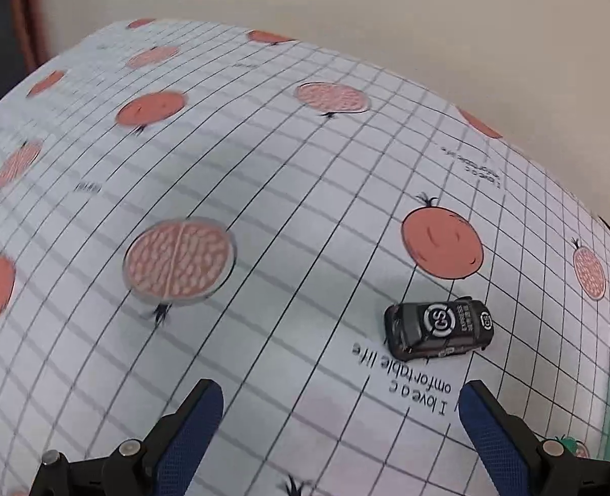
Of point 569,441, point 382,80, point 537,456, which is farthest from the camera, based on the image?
point 382,80

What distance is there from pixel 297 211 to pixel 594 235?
1.186ft

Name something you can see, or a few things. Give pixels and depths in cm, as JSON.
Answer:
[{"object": "bench", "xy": [289, 177], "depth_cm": 22.6}, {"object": "little black toy car", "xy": [439, 330], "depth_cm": 14.7}]

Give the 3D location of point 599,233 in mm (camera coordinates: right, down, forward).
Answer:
(371, -39, 266)

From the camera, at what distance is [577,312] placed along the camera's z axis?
0.656ft

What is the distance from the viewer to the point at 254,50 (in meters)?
0.34

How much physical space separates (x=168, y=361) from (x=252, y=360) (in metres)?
0.05

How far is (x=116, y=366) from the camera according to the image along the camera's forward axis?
5.69 inches

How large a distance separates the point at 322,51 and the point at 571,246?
1.218 ft

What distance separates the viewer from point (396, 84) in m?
0.32

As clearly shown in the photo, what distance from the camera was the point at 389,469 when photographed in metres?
0.13

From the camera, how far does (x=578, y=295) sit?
210 millimetres

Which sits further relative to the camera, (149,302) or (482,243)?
(482,243)

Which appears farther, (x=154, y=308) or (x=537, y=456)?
(x=154, y=308)

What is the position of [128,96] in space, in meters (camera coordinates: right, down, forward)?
(-0.194, -0.172, 0.273)

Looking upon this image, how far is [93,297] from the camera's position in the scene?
16.3cm

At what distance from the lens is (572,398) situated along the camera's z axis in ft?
0.52

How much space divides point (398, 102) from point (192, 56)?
0.26m
